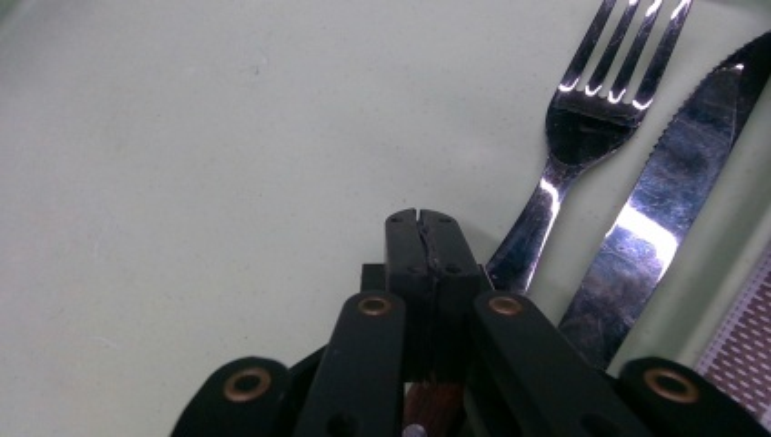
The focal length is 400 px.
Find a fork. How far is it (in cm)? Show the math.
Position in the image: (593, 117)
Edge pixels: (546, 119), (612, 154)
Apparent size = sqrt((612 - 546)^2 + (154 - 119)^2) = 75 px
Actual size: about 2.0 cm
Distance from the camera = focal length * actual size / apparent size = 400 * 2.0 / 75 = 10.7 cm
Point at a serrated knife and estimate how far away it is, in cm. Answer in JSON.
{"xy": [690, 157], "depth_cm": 9.6}
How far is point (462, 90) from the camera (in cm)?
12.8
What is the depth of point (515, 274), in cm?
10.4
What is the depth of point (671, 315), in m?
0.090
